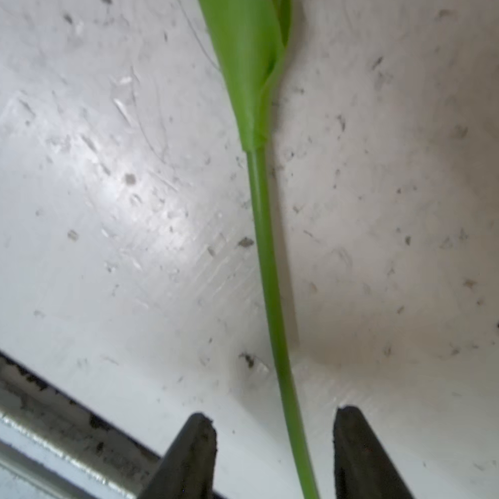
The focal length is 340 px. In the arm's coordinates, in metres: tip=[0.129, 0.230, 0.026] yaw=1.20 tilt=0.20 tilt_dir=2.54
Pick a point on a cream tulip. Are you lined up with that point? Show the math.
Cream tulip: pixel (266, 258)
Where the gripper would land: (267, 382)
Gap right in the picture ≈ -0.001 m
Gap up in the picture ≈ 0.044 m
Picture right, in the arm's axes = (cos(yaw), sin(yaw)) = (cos(1.20), sin(1.20)) = (0.362, 0.932)
Picture up, in the arm's axes = (-sin(yaw), cos(yaw)) = (-0.932, 0.362)
Move = gap right × picture right + gap up × picture up = -0.001 × (0.362, 0.932) + 0.044 × (-0.932, 0.362) = (-0.041, 0.015) m
New position = tip + move = (0.129, 0.230) + (-0.041, 0.015) = (0.088, 0.245) m
Length of the move = √((-0.041)² + 0.015²) = 0.044 m
Lined up (within 0.02 m)? 0.044 ≥ 0.02, so no
